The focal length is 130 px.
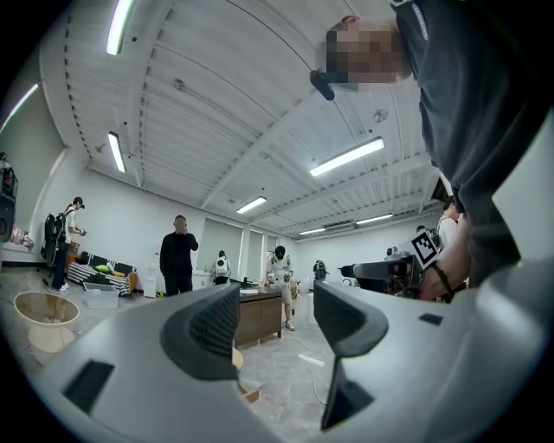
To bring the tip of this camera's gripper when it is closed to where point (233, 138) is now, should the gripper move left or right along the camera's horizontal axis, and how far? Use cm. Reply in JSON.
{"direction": "left", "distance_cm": 69.3}

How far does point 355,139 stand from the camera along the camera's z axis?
1693 millimetres

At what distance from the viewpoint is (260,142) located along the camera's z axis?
5.704ft

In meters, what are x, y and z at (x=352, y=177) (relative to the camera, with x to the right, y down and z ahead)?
(1.660, -0.893, 2.555)

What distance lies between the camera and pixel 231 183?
117.75 inches

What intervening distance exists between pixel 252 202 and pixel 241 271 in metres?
2.825

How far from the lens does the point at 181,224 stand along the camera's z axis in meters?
1.780

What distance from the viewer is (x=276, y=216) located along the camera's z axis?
4.775 meters

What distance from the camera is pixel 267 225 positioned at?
562.7 centimetres

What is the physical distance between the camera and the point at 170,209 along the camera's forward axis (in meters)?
3.236

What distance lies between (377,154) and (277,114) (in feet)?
6.135

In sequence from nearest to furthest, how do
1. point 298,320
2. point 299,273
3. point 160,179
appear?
point 298,320, point 160,179, point 299,273

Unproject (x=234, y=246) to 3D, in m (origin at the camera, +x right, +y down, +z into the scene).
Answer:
(-1.585, 1.031, 4.674)

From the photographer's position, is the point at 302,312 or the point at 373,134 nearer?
the point at 373,134

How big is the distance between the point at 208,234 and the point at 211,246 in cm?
42.3

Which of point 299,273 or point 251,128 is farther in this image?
point 299,273

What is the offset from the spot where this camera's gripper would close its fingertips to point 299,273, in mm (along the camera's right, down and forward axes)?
(1159, 2740, 6120)

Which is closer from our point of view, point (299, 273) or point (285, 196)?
point (285, 196)

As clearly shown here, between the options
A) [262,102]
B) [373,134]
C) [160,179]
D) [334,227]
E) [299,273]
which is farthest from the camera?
[299,273]

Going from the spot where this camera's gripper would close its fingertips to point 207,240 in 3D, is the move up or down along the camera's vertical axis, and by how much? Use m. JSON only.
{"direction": "down", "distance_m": 0.663}

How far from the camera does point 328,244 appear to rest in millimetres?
5656

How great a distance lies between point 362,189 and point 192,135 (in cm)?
379.6

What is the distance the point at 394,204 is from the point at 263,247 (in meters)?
5.033

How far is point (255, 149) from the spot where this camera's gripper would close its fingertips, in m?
2.065

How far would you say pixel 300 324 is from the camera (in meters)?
2.088

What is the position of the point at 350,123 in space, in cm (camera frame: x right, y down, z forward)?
(103.0, -134.1, 145.0)

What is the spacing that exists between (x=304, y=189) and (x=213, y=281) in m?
3.484
